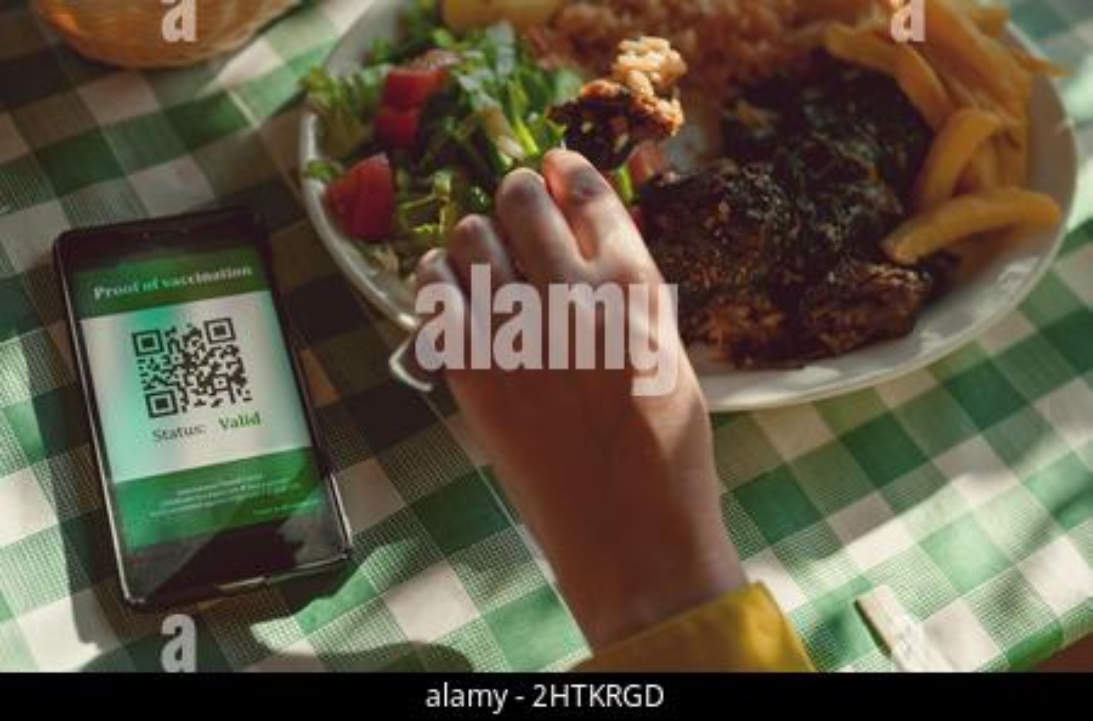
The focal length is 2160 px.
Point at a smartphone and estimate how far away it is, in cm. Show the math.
Pixel: (195, 409)
Endpoints: (146, 224), (244, 588)
Size in pixels = √((244 − 146)² + (588 − 224)²) = 377 px
True size ≈ 12.4 cm
Distance from the camera = focal length × true size ÷ size in pixels = 2160 × 12.4 ÷ 377 = 71.0 cm
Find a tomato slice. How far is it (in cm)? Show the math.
Pixel: (365, 200)
Endpoints: (365, 239), (367, 159)
Size in pixels = √((367 − 365)² + (239 − 159)²) = 80 px
True size ≈ 2.8 cm
Distance from the camera = focal length × true size ÷ size in pixels = 2160 × 2.8 ÷ 80 = 75.6 cm
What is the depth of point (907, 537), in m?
0.743
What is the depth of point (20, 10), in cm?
81.6
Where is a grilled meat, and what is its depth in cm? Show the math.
Pixel: (797, 222)
Endpoints: (727, 358), (873, 74)
Size in pixels = √((873 − 727)² + (358 − 74)²) = 319 px
True size ≈ 11.4 cm
Distance from the camera = focal length × true size ÷ size in pixels = 2160 × 11.4 ÷ 319 = 77.2 cm
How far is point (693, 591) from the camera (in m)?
0.651
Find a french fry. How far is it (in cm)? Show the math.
Pixel: (970, 222)
Endpoints: (882, 246), (1052, 200)
Size in pixels = √((1052 − 882)² + (246 − 200)²) = 176 px
True size ≈ 6.4 cm
Distance from the camera = focal length × true size ÷ size in pixels = 2160 × 6.4 ÷ 176 = 78.5 cm
